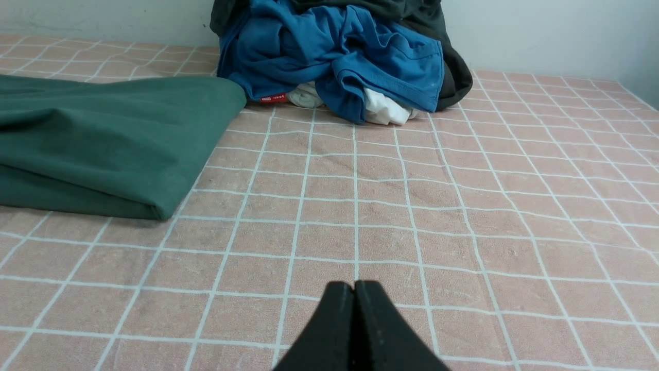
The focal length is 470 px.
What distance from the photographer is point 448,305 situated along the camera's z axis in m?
0.317

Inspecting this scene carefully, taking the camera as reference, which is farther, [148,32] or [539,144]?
[148,32]

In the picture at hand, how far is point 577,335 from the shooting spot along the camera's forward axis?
303 millimetres

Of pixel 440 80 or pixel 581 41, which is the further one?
pixel 581 41

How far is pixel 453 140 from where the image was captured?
0.518 meters

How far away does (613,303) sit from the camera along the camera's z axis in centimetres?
33.0

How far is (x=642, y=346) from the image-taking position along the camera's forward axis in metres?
0.299

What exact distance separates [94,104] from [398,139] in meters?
0.300

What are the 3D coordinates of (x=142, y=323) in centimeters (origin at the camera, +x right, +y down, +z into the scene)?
(-11.7, 7.7, 28.1)

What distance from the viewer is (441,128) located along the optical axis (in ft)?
1.784

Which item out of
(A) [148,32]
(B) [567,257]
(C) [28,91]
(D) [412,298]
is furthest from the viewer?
(A) [148,32]

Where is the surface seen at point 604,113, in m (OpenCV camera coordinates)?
(0.352, -0.107, 0.623)

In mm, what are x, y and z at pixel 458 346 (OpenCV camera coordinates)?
(74, 94, 290)

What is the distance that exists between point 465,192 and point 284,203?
0.553 ft

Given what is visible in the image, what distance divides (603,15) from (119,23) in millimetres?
722

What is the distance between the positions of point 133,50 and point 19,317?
505 mm

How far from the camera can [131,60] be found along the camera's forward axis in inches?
25.48

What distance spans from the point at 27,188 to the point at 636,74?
2.706ft

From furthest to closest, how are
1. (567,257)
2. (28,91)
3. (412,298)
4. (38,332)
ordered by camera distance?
(28,91) > (567,257) > (412,298) > (38,332)

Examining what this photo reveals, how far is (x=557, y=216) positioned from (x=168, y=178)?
1.092 feet

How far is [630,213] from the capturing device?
0.427 m

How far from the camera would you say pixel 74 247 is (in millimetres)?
329

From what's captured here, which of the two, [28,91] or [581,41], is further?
[581,41]
